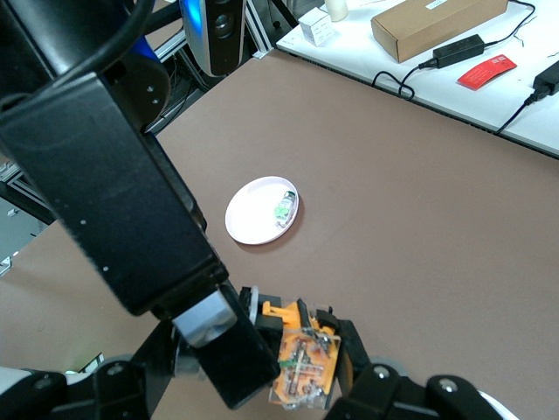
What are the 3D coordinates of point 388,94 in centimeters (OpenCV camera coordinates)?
(27.4, -29.9, 86.6)

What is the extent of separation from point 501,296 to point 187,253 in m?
0.57

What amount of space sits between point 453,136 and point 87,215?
76.7cm

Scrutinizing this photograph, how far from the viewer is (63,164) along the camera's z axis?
10.2 centimetres

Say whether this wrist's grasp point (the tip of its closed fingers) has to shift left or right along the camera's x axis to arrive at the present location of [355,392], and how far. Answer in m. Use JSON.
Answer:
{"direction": "right", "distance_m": 0.033}

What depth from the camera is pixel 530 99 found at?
67.3 cm

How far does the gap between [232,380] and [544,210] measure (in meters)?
0.65

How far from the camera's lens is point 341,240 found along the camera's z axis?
0.69m

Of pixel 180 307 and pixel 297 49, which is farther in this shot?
pixel 297 49

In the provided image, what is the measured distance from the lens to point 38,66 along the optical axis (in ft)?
0.35

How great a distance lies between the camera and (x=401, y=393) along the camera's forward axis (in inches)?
4.19

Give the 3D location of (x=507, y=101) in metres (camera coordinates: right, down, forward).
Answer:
(0.478, -0.232, 0.710)

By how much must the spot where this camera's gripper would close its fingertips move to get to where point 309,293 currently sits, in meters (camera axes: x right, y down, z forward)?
(0.065, 0.098, 0.485)

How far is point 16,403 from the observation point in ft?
0.31

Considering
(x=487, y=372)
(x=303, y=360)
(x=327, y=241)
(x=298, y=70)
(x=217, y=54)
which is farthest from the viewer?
(x=298, y=70)

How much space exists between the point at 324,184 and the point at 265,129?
0.969 feet

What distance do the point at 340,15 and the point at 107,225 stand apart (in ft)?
4.10

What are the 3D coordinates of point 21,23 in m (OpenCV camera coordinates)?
(-0.080, -0.058, 0.104)

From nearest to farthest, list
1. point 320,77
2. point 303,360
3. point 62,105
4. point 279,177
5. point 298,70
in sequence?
1. point 62,105
2. point 303,360
3. point 279,177
4. point 320,77
5. point 298,70

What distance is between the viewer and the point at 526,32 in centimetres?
79.7

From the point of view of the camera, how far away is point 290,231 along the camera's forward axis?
29.34 inches

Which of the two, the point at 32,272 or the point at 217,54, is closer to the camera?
the point at 217,54

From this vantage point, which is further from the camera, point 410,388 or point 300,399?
point 300,399

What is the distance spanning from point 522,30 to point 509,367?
0.78 meters

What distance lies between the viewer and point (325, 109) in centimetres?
92.5

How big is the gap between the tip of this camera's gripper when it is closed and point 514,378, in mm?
482

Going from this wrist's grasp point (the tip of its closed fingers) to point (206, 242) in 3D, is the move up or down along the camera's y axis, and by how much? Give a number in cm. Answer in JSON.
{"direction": "up", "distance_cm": 4.9}
